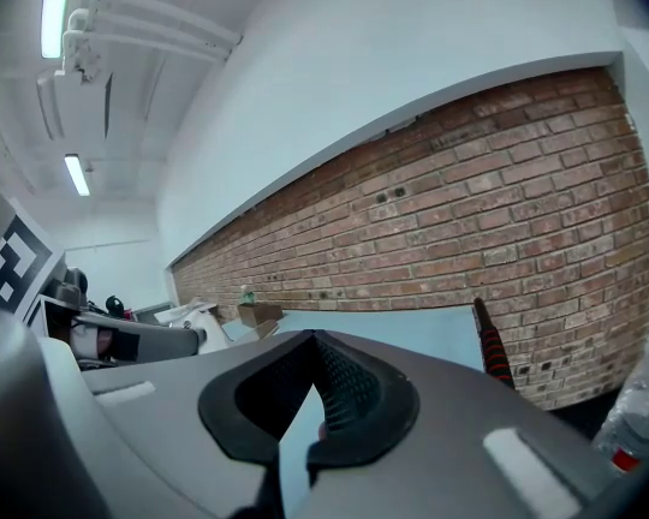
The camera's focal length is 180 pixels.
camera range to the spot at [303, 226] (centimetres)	88.2
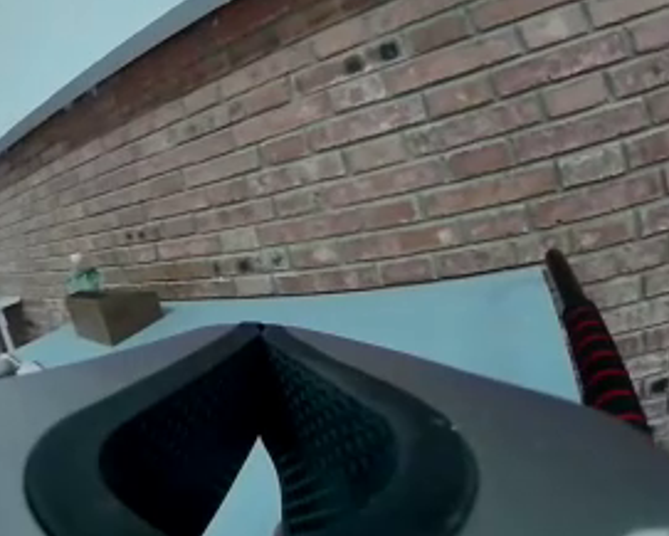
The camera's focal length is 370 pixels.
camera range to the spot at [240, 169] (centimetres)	78.9
